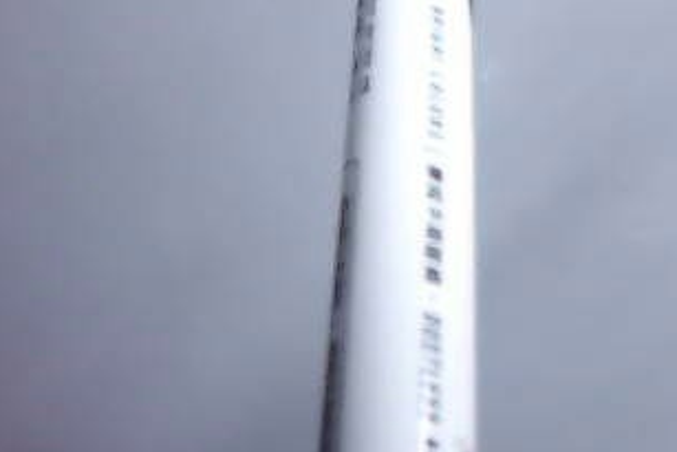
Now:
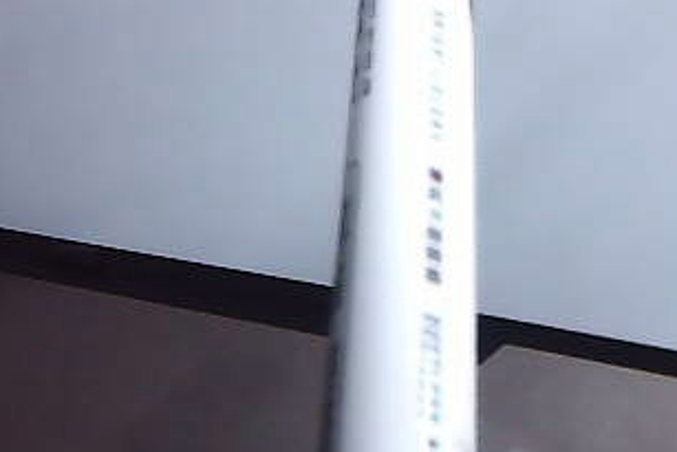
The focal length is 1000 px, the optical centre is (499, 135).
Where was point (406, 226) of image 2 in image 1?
moved
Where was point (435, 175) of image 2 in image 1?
moved
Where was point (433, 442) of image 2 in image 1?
on the gripper
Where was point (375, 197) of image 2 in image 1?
moved
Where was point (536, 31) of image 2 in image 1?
out of view
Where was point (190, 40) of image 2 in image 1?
out of view
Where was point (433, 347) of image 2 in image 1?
on the gripper
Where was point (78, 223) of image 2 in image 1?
out of view
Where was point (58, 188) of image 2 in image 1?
out of view
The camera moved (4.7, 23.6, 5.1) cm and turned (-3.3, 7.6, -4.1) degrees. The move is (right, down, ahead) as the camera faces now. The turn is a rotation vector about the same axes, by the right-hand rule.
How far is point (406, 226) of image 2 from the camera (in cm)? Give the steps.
In image 1: it moved, so can't triangulate
Estimated depth: about 10.7 cm
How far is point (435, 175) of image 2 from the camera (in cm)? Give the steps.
In image 1: it moved, so can't triangulate
Estimated depth: about 11.1 cm
